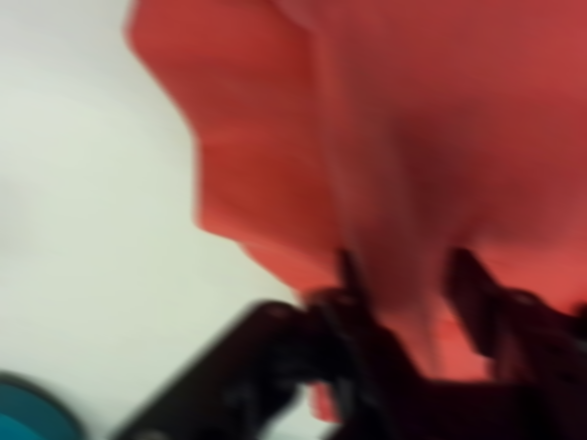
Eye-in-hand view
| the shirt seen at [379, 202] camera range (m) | 0.16 |
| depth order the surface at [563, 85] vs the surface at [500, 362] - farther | surface at [563, 85] |
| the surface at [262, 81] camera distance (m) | 0.17 |
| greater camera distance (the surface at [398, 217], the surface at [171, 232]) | surface at [171, 232] |
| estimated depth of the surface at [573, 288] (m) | 0.20 |
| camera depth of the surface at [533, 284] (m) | 0.19 |
